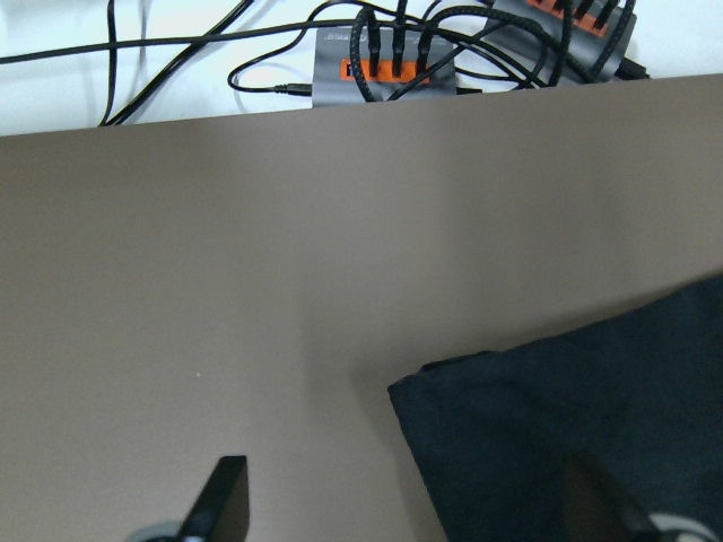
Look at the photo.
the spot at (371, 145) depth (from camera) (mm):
296
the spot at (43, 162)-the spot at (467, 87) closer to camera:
spot at (43, 162)
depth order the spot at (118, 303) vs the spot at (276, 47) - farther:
spot at (276, 47)
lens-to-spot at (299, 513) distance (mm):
245
